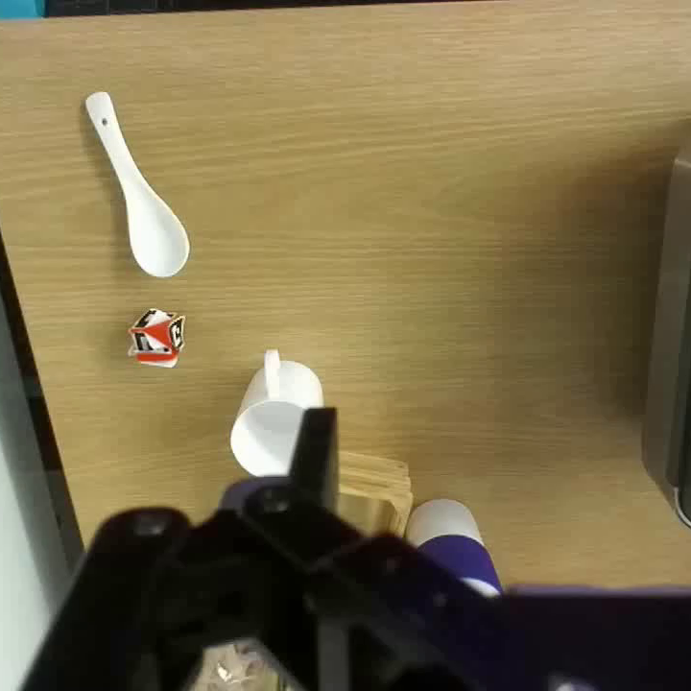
[INFO] the white spoon depth (from camera) (m): 0.542
[INFO] the small red-white cube at (157, 337) to the white spoon at (147, 216) dist (m): 0.094
[INFO] grip width for the small red-white cube (m): 0.041
[INFO] the small red-white cube depth from viewpoint (m): 0.555
